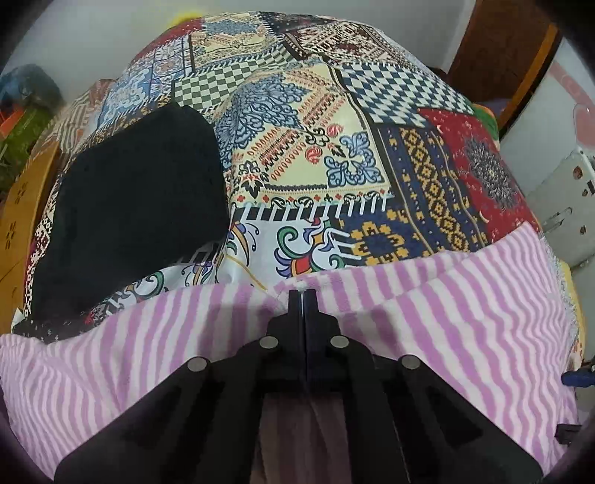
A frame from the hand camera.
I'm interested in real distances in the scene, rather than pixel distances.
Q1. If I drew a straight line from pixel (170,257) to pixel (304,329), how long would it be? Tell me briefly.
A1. Between pixel (170,257) and pixel (304,329), the distance is 10.1 cm.

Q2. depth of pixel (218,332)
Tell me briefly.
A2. Pixel (218,332) lies at roughly 8.5 cm from the camera.

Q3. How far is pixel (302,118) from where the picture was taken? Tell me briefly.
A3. The range from the camera to pixel (302,118) is 18.1 cm.

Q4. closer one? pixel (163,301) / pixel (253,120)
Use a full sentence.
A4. In the comparison between pixel (163,301) and pixel (253,120), the closer to the camera is pixel (163,301).

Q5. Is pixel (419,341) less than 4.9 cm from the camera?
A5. no

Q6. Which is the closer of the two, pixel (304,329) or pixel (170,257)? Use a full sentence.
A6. Looking at pixel (304,329) and pixel (170,257), what sits nearer the lens is pixel (304,329).

